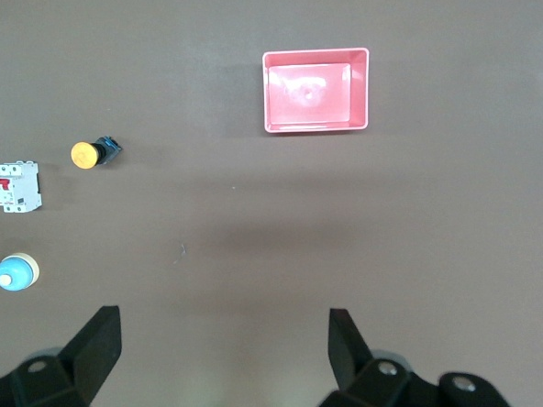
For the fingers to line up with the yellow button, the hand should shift 22 cm to the left.
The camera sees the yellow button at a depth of 51 cm.
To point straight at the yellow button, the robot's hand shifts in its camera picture up.
